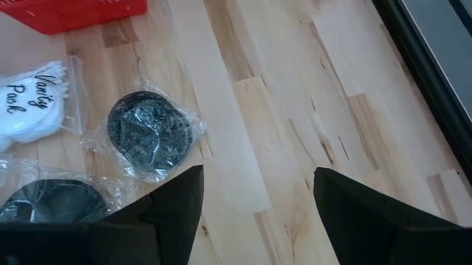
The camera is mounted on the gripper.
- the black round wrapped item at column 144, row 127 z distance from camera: 25.3cm.
